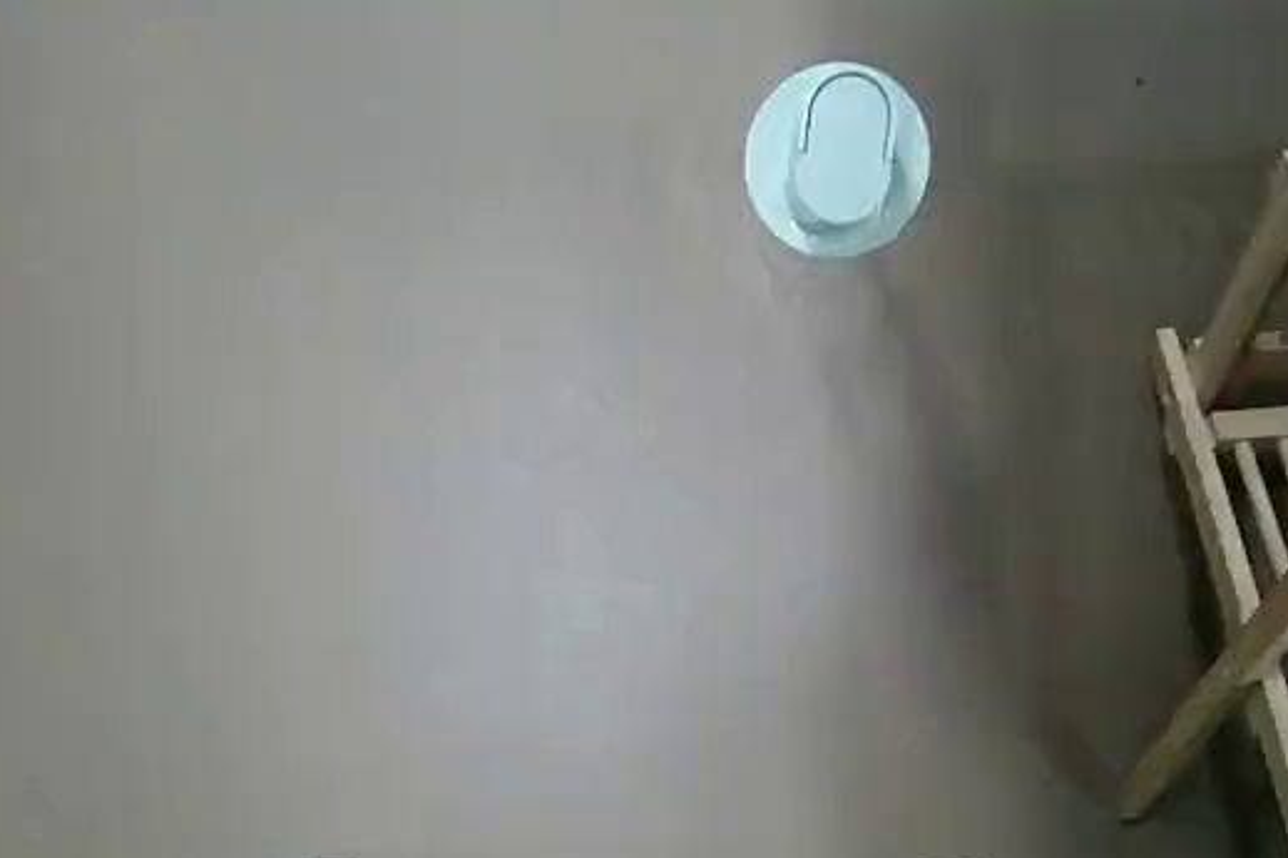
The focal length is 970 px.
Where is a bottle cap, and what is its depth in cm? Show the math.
Position in the image: (834, 157)
Edge pixels: (837, 63), (837, 257)
Apparent size = 257 - 63 = 194 px
Actual size ≈ 6.0 cm
Depth = focal length × actual size / apparent size = 970 × 6.0 / 194 = 30.0 cm
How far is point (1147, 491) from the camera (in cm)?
55.6
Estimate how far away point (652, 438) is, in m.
0.560
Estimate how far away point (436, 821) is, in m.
0.634
